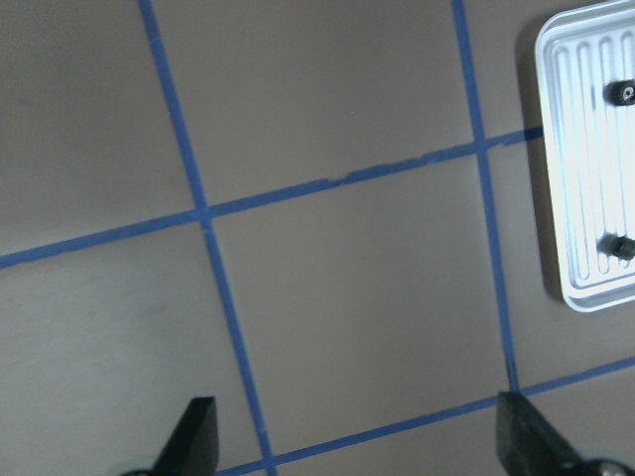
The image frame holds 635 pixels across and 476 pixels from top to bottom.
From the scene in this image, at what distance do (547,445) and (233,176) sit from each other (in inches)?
11.79

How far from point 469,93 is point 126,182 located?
28.3cm

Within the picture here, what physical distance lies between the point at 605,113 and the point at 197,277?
1.216 feet

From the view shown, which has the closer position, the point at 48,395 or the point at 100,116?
the point at 100,116

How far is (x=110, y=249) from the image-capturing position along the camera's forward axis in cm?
36.6

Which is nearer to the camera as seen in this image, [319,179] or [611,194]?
[319,179]

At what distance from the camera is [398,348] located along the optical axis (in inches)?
16.26

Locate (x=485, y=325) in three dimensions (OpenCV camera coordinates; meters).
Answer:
(0.151, 0.080, 0.419)

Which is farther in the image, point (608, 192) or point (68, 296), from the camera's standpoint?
point (608, 192)

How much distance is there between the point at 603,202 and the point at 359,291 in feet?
0.758

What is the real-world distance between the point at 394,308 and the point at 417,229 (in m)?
0.073

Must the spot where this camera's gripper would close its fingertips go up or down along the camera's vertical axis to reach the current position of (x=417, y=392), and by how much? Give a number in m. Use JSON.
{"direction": "down", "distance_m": 0.084}

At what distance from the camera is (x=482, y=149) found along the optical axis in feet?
1.268

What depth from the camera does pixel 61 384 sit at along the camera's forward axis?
1.255 feet

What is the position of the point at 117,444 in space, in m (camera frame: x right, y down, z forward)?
(-0.175, 0.179, 0.399)

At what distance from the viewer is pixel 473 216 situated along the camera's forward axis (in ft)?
1.304

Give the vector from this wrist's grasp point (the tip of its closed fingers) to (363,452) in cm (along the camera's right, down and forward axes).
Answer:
(2.9, 14.2, 26.9)

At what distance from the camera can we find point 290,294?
391 mm

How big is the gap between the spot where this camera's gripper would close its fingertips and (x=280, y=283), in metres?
0.233

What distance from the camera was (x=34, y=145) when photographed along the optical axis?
0.344m

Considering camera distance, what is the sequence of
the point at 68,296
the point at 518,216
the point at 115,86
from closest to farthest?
the point at 115,86, the point at 68,296, the point at 518,216

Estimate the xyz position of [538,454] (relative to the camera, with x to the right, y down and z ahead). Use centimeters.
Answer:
(5.6, 5.5, 11.7)

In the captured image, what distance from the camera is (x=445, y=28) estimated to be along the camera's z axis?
36.4 cm

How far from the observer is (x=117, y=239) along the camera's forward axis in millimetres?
365

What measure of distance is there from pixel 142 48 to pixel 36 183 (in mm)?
131

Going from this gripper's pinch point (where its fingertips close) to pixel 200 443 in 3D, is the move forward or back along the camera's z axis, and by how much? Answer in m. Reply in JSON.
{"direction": "back", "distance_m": 0.034}

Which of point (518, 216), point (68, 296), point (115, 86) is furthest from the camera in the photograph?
point (518, 216)
